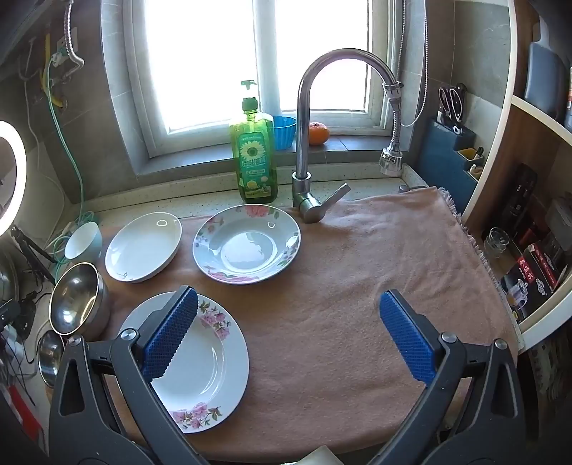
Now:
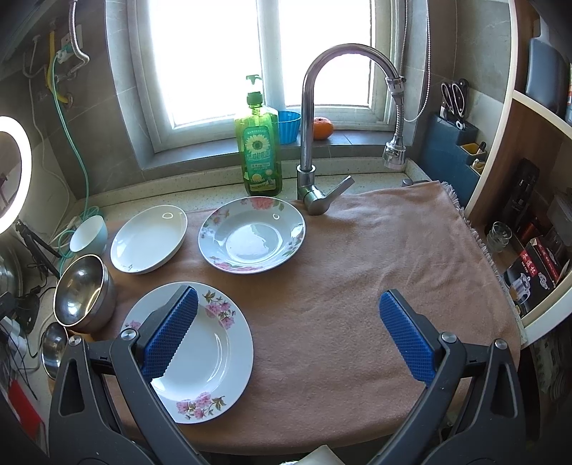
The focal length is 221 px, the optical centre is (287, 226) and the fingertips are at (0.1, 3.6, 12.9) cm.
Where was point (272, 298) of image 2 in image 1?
[267, 308]
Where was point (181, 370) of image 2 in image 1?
[177, 380]
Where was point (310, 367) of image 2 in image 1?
[306, 378]
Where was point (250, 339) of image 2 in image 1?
[245, 350]
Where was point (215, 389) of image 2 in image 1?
[211, 399]
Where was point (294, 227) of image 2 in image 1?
[290, 236]
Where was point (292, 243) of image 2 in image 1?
[287, 252]
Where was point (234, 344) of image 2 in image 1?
[229, 356]
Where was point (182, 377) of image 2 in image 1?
[178, 387]
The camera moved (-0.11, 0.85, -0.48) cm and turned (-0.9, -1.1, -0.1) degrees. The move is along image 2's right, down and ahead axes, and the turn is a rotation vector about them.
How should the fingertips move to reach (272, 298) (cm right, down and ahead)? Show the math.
Match in image 1: (267, 308)
Lens distortion: small
Without the rotation = (267, 308) rotated by (0.9, 1.1, 0.1) degrees = (271, 304)
Shift in y = 304 - 298 = 6 px, too small to triangulate
Depth by eye ≈ 30.5 cm
Right of the camera ≈ -2.1 cm
Down from the camera ≈ 10.3 cm
Offset = (right, down, depth) - fingertips = (-2.1, 10.3, 30.5) - (0.1, 3.6, 12.9) = (-2.2, 6.7, 17.6) cm
Would closing now pinch that exact spot? no
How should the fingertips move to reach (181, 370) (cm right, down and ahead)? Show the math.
Match in image 1: (177, 380)
Lens distortion: too large to triangulate
Depth by eye ≈ 21.8 cm
Right of the camera ≈ -13.8 cm
Down from the camera ≈ 18.7 cm
Offset = (right, down, depth) - fingertips = (-13.8, 18.7, 21.8) - (0.1, 3.6, 12.9) = (-13.9, 15.1, 8.9) cm
Would closing now pinch that exact spot? no
